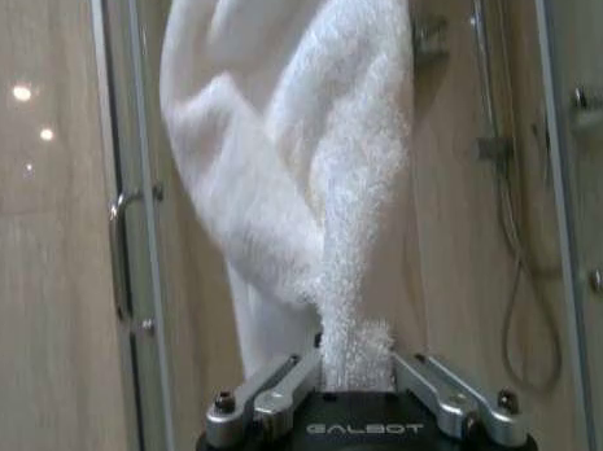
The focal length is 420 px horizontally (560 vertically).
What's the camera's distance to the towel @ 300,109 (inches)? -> about 8.0 in
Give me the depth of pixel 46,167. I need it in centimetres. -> about 95.0 cm
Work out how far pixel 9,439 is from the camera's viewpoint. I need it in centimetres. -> about 90.8 cm
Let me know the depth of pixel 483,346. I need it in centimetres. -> about 105.6 cm
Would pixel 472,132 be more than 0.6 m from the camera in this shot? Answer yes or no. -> yes
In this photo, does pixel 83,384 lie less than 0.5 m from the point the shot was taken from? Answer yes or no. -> no
